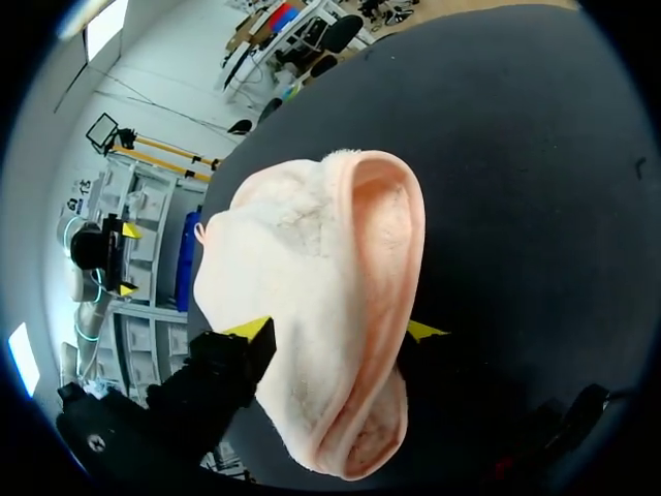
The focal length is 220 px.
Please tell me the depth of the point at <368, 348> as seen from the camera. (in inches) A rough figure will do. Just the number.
3
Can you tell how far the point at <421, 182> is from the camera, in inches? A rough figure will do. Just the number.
5
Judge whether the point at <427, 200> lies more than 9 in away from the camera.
no
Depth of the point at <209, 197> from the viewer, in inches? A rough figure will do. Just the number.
24
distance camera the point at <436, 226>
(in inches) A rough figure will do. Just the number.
4
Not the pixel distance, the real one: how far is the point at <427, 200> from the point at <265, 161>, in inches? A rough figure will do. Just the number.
11
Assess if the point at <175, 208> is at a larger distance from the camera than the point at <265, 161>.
yes
